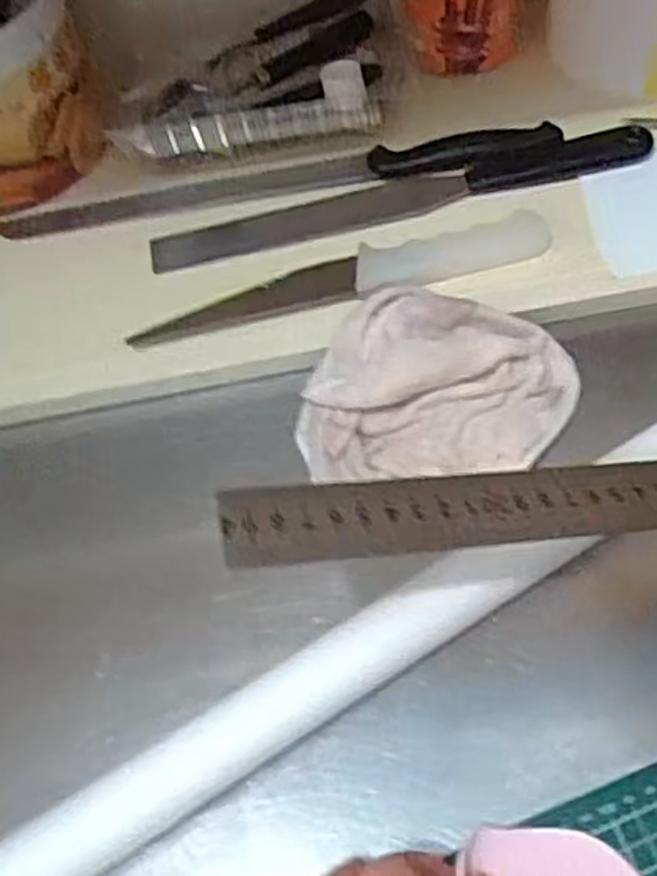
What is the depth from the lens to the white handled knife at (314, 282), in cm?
51.2
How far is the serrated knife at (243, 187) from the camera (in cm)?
56.0
